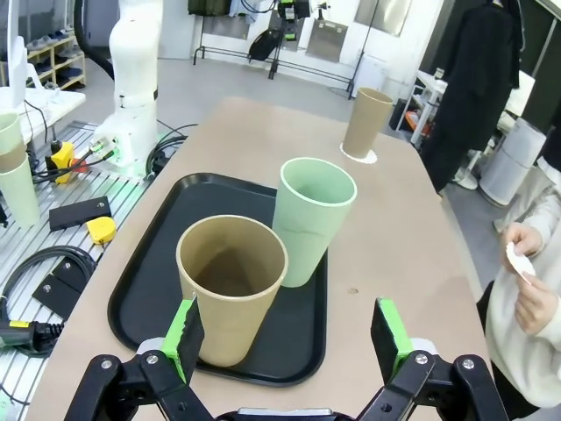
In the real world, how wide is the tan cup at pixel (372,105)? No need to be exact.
75 millimetres.
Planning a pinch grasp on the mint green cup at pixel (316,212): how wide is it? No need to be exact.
73 millimetres.
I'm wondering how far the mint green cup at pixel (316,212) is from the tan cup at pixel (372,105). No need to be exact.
435 millimetres.
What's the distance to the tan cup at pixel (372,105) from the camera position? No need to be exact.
641 millimetres.
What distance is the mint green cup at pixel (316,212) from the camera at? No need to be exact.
316 millimetres.
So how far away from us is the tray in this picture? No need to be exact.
350 millimetres.
